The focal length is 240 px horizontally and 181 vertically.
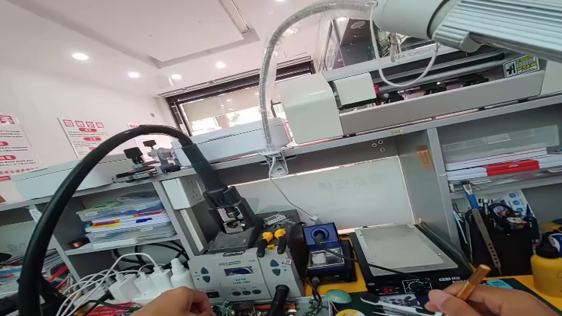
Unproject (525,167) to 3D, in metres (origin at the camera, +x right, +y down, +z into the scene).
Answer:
(0.406, 0.021, 0.399)

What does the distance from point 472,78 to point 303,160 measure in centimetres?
39.9

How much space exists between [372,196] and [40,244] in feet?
2.044

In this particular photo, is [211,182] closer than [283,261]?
No

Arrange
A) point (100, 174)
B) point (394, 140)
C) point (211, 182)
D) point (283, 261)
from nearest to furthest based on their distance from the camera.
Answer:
point (283, 261) < point (211, 182) < point (100, 174) < point (394, 140)

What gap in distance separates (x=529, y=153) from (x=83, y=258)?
3.309ft

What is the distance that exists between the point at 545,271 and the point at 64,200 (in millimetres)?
642

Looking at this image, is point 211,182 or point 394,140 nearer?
point 211,182

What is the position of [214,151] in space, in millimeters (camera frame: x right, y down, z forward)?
(-128, -14, 474)

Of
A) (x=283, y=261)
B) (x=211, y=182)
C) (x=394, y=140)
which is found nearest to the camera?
(x=283, y=261)

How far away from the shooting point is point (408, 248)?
16.95 inches

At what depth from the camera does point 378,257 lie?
42.2 cm

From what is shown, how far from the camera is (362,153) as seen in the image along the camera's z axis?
60.6 cm

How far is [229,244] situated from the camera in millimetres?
436

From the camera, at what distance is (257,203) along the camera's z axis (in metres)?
0.671

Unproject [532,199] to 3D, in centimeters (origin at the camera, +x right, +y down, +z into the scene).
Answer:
(54.1, 11.9, 51.0)

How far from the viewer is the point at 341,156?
619 millimetres

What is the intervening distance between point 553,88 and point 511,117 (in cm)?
10.1

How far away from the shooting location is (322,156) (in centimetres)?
62.6

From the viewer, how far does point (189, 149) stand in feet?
1.406

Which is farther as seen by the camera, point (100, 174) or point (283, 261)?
point (100, 174)

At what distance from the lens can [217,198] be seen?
46.0 cm

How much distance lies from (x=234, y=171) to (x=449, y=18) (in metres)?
0.573
